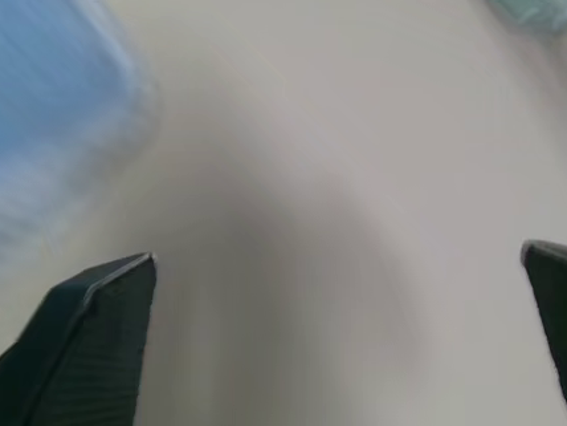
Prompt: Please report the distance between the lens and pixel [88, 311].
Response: about 69 millimetres

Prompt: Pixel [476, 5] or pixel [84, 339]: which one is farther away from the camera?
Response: pixel [476, 5]

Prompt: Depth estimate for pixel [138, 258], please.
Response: about 93 millimetres

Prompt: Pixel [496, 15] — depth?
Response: about 398 millimetres

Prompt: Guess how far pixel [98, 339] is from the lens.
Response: about 71 millimetres

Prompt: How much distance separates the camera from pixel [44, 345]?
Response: about 63 millimetres

